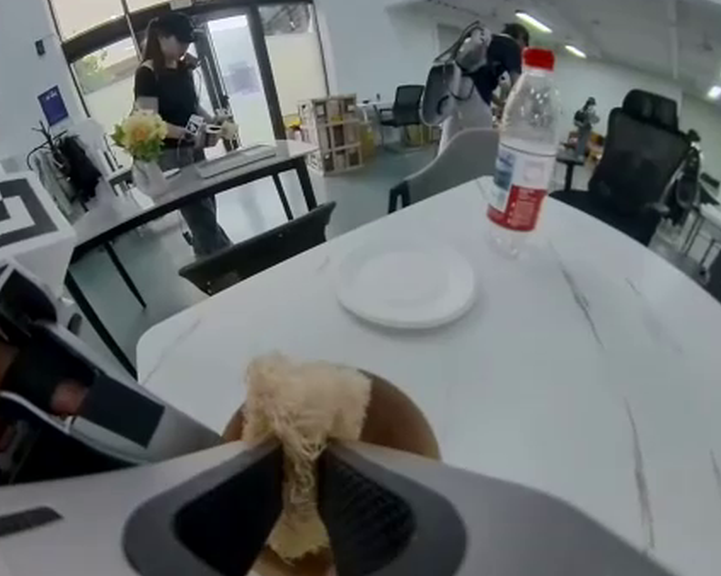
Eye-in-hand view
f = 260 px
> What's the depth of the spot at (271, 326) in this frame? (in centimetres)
Approximately 24.0 centimetres
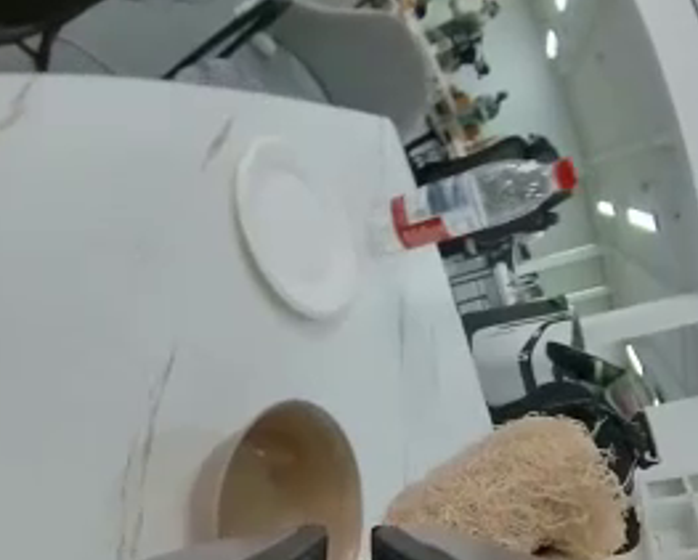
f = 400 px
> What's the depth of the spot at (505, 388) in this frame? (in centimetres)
Approximately 269.7 centimetres
